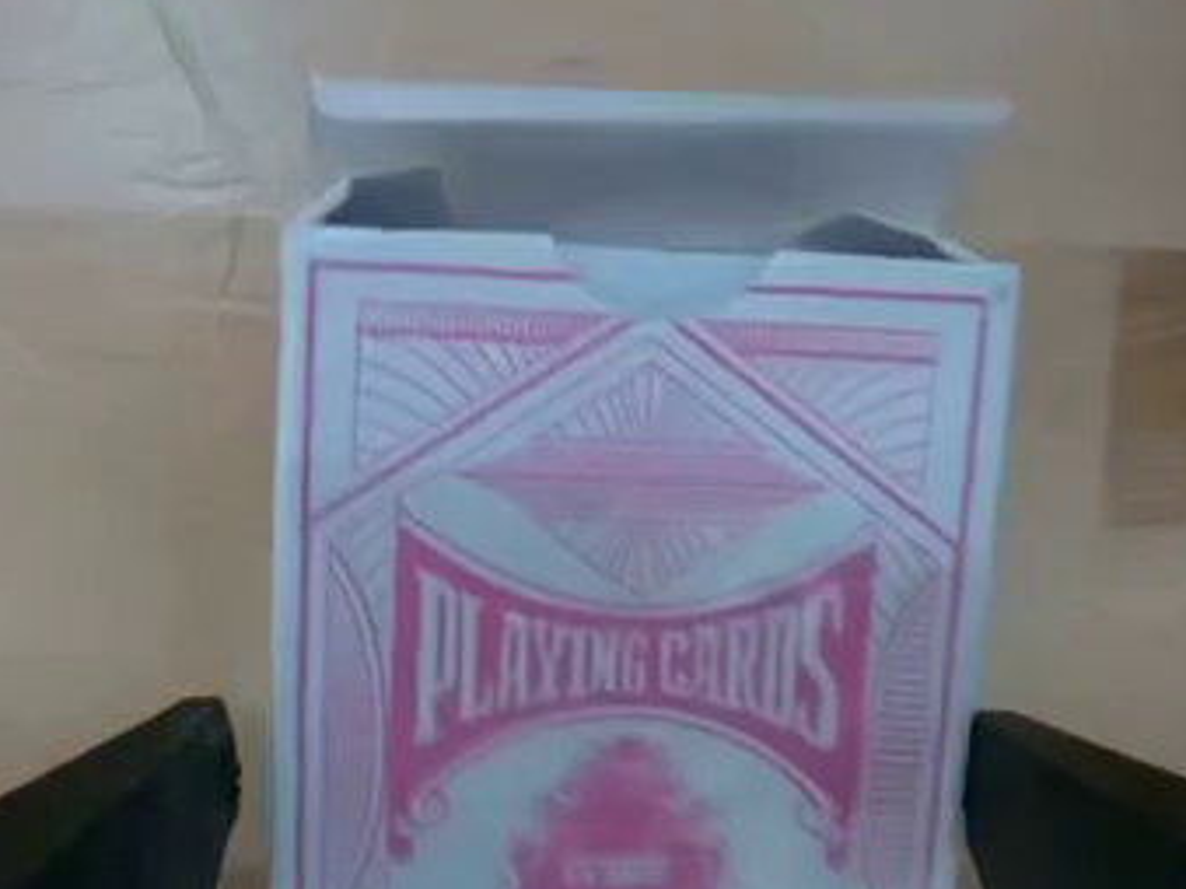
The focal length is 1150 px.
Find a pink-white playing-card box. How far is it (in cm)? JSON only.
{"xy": [652, 341], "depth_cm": 9.5}
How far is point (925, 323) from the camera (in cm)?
9.7
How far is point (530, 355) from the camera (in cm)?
9.5
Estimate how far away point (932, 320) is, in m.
0.10
